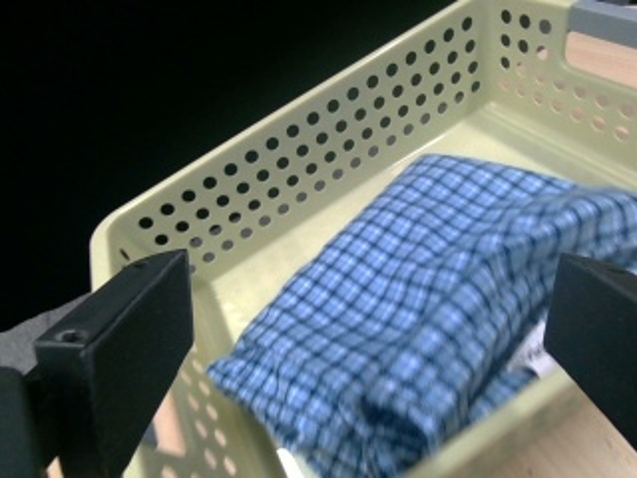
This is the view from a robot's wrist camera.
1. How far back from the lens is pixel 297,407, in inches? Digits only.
6.8
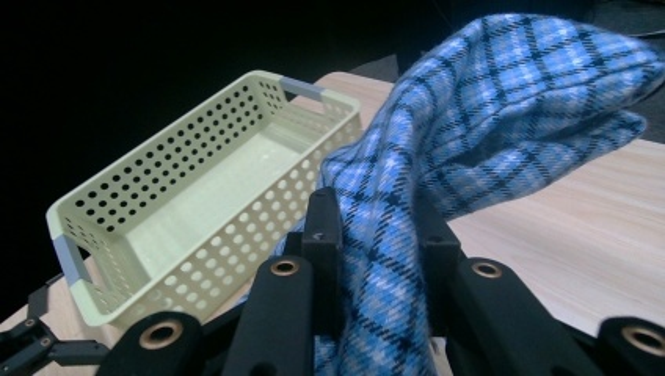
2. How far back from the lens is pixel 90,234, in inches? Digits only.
15.1
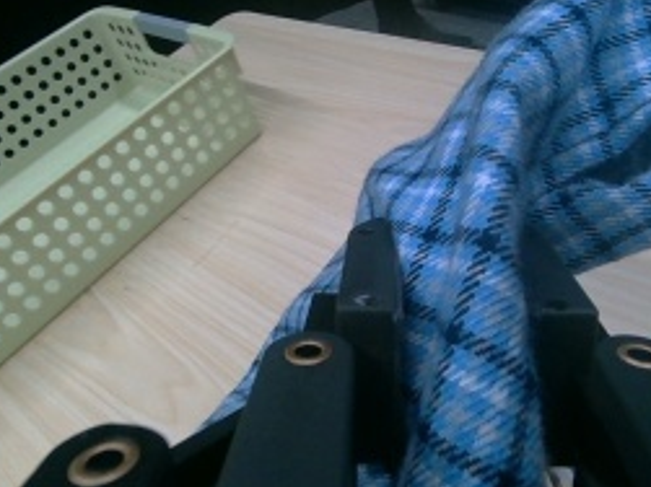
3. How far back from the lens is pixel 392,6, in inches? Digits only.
62.8
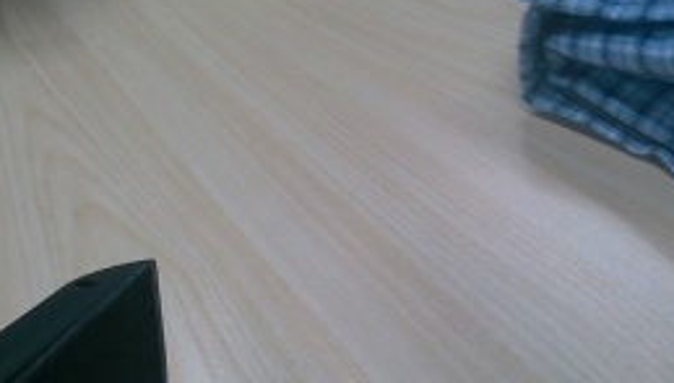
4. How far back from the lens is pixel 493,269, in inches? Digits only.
5.4
